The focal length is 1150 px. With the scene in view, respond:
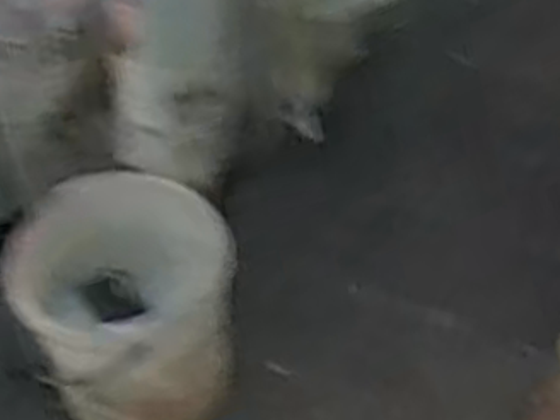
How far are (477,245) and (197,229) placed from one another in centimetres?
55.4

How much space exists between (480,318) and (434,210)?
0.653ft

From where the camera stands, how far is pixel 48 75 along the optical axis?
5.355ft

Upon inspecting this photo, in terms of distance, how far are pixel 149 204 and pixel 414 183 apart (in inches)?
19.08

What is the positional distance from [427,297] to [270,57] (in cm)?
46.8

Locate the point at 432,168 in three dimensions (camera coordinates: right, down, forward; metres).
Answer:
(0.259, -0.070, 1.964)

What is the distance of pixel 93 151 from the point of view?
66.42 inches

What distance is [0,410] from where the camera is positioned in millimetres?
1710

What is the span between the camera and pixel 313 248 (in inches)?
75.30

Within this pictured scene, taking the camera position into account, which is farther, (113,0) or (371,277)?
(371,277)

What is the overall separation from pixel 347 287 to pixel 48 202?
0.515 meters

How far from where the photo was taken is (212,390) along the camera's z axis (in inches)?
63.38

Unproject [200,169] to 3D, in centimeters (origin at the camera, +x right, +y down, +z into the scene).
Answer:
(-13.1, -6.5, 191.1)

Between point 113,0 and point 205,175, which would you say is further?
point 205,175

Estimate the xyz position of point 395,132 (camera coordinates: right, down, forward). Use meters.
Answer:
(0.196, -0.131, 1.976)

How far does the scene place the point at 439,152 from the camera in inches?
77.72

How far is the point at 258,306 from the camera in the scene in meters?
1.890

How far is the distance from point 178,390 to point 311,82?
1.962 feet

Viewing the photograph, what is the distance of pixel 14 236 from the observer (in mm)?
1672

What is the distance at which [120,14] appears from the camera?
1.611m

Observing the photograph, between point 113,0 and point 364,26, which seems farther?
point 364,26
